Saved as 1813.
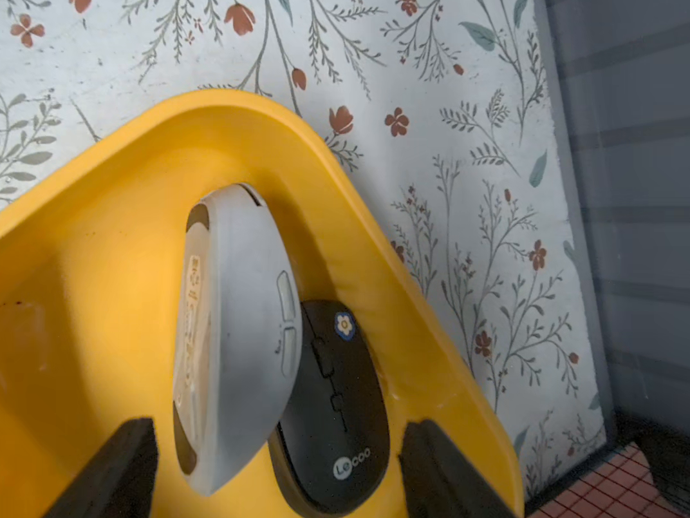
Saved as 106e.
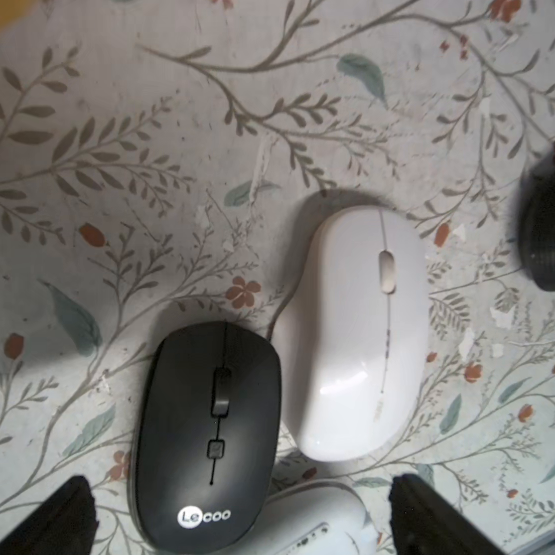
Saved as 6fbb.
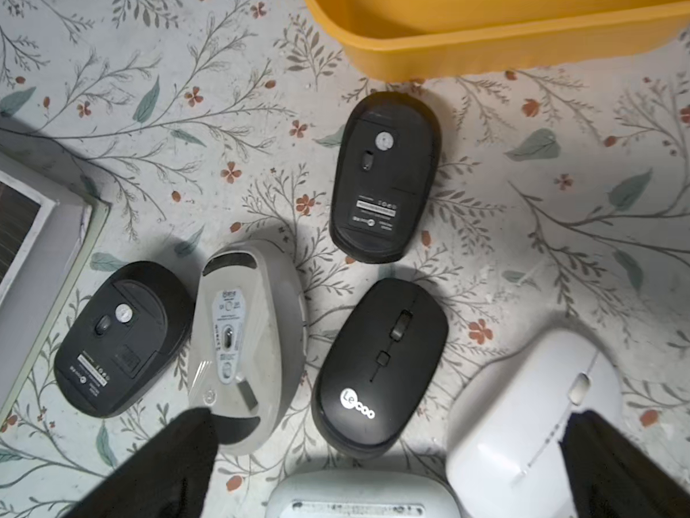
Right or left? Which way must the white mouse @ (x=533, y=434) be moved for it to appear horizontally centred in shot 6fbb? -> left
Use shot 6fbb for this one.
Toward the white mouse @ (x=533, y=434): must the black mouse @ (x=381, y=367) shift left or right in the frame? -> right
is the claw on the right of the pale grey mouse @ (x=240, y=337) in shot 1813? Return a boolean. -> true
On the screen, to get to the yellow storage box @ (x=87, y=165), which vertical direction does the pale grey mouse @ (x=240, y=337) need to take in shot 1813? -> up
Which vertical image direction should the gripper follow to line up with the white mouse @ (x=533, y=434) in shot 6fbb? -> down
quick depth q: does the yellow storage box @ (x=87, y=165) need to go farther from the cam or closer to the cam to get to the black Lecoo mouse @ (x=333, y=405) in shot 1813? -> farther
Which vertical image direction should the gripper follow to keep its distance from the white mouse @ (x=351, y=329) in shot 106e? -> down
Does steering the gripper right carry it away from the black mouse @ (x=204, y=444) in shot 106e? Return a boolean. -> true
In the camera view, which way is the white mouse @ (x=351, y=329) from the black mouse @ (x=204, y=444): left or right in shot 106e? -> right
